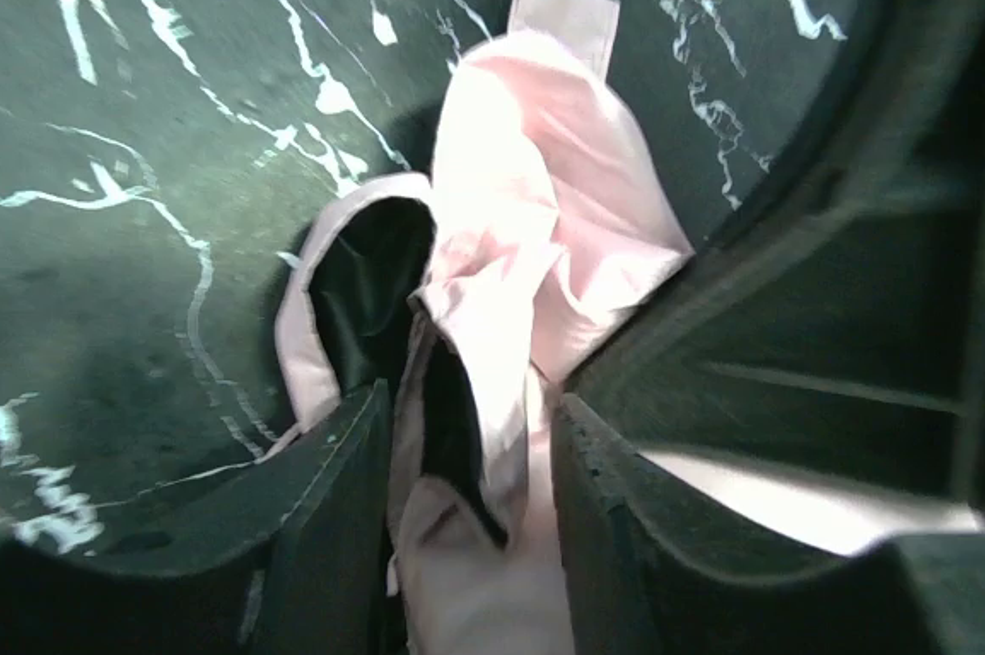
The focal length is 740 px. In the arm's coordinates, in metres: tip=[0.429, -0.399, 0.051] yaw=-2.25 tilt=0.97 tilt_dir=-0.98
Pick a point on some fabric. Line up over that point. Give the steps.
Fabric: at (557, 231)
Where the gripper would land: (464, 403)
Offset right in the image ~ 0.022 m
Offset up in the image ~ 0.037 m
Image right, in the arm's axes = (cos(yaw), sin(yaw)) = (cos(-2.25), sin(-2.25)) = (-0.628, -0.778)
Image up, in the arm's axes = (-sin(yaw), cos(yaw)) = (0.778, -0.628)
Move = offset right * image right + offset up * image up = 0.022 * (-0.628, -0.778) + 0.037 * (0.778, -0.628) = (0.015, -0.040) m
Goal = tip + move = (0.429, -0.399) + (0.015, -0.040) = (0.444, -0.439) m
Distance to move = sqrt(0.015**2 + (-0.040)**2) = 0.043 m
Lined up before moving (within 0.02 m)? 0.043 >= 0.02, so no
